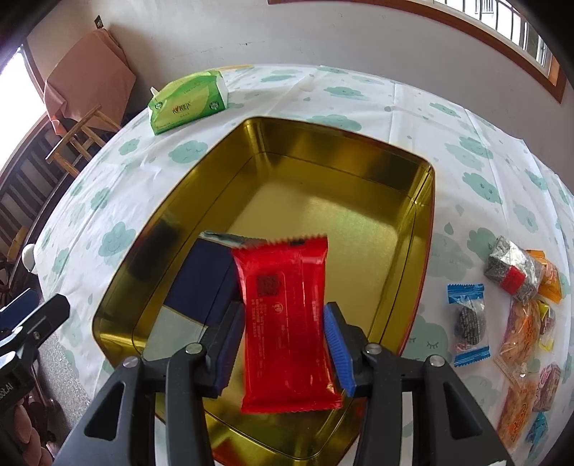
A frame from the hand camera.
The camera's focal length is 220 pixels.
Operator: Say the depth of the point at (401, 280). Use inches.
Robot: Approximately 5.9 inches
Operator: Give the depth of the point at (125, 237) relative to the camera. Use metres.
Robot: Approximately 0.203 metres
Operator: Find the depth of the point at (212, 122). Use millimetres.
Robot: Approximately 281 millimetres
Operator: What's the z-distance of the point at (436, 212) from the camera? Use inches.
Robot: Approximately 6.8 inches
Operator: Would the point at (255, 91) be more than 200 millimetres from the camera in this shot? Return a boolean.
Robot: True
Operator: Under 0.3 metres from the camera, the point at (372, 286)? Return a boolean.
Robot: True
